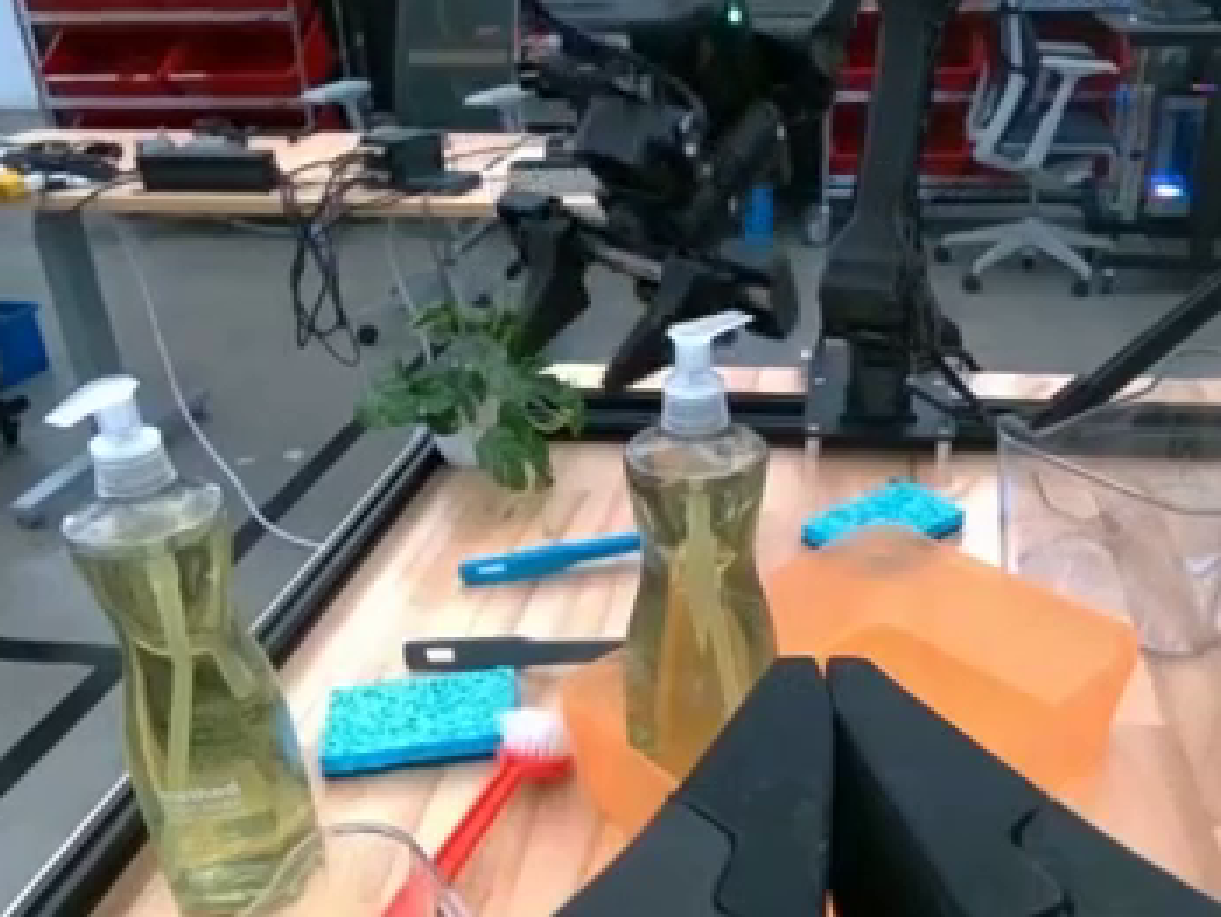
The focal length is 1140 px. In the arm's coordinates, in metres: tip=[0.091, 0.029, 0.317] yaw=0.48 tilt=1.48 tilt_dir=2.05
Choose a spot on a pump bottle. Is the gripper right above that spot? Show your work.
Pump bottle: at (215, 768)
Spot straight below the gripper: below the picture
Error right in the picture ≈ -0.234 m
Error up in the picture ≈ 0.301 m
Picture right, in the arm's axes = (cos(yaw), sin(yaw)) = (cos(0.48), sin(0.48)) = (0.887, 0.462)
Picture up, in the arm's axes = (-sin(yaw), cos(yaw)) = (-0.462, 0.887)
Move = error right × picture right + error up × picture up = -0.234 × (0.887, 0.462) + 0.301 × (-0.462, 0.887) = (-0.347, 0.159) m
Target = tip + move = (0.091, 0.029) + (-0.347, 0.159) = (-0.256, 0.188) m
Length of the move = √((-0.347)² + 0.159²) = 0.382 m
Lined up (within 0.02 m)? 0.382 ≥ 0.02, so no
